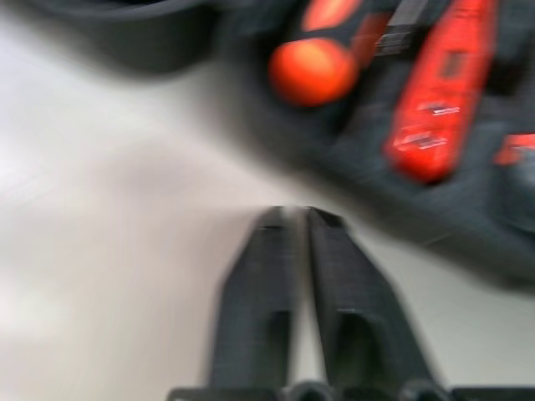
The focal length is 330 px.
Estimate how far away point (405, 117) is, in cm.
9.3
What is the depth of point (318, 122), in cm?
9.7
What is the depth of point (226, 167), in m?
0.11
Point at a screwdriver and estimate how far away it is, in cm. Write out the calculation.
Position in the image: (435, 110)
Endpoints: (412, 75), (478, 97)
Apparent size = sqrt((478 - 412)^2 + (97 - 75)^2) = 70 px
Real size ≈ 2.2 cm
Depth = focal length * real size / apparent size = 330 * 2.2 / 70 = 10.4 cm
